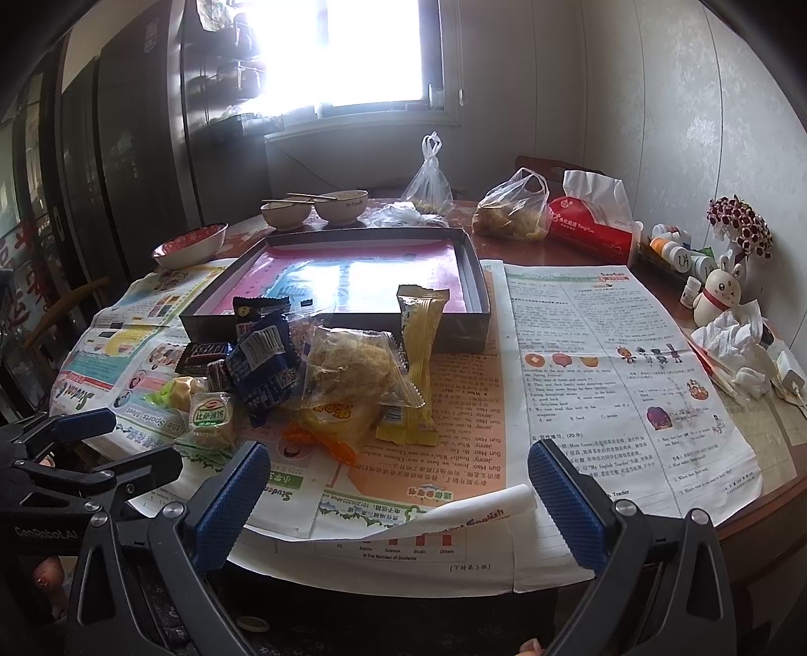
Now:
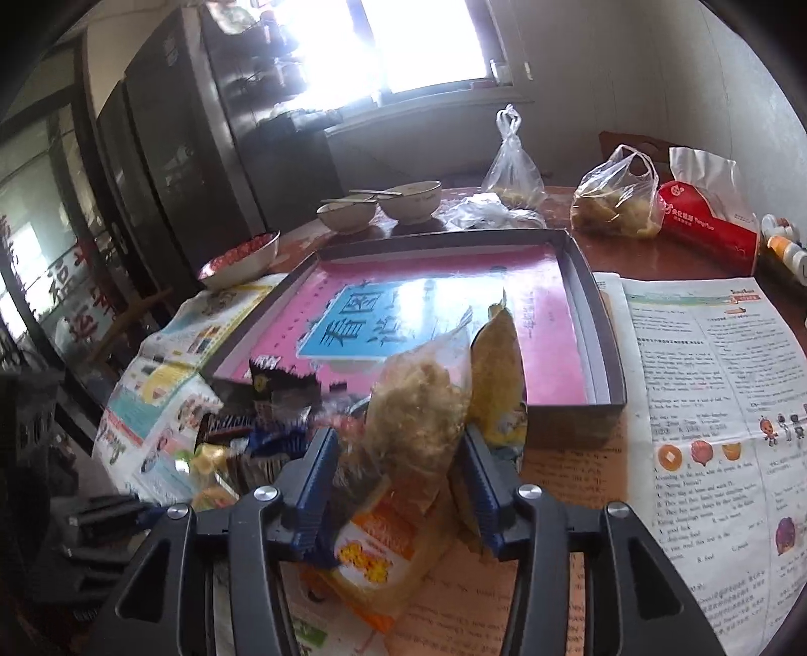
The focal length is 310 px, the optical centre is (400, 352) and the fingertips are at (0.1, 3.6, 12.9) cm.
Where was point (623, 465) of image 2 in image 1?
[498, 362]
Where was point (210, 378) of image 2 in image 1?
[191, 317]
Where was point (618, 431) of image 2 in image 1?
[493, 345]
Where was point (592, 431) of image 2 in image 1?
[471, 335]
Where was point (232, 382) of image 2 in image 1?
[213, 317]
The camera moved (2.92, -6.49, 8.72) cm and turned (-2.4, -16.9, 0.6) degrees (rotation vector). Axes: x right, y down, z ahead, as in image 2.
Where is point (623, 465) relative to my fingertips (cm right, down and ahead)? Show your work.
Same point in image 1: (498, 362)
Lens distortion: too large to triangulate
Depth ≈ 13.0 cm
Right of the camera ≈ 12.3 cm
Down from the camera ≈ 6.2 cm
Offset = (right, down, depth) - fingertips = (12.3, 6.2, 13.0) - (0.1, 3.6, 12.9) = (12.2, 2.6, 0.1) cm
If I closed now, would that point be between the fingertips? no
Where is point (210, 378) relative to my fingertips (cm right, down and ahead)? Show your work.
Same point in image 1: (191, 317)
Lens distortion: too large to triangulate
Depth ≈ 21.8 cm
Right of the camera ≈ -15.5 cm
Down from the camera ≈ 2.1 cm
Offset = (right, down, depth) - fingertips = (-15.5, 2.1, 21.8) - (0.1, 3.6, 12.9) = (-15.6, -1.5, 8.9) cm
If I closed now, would that point be between the fingertips? no
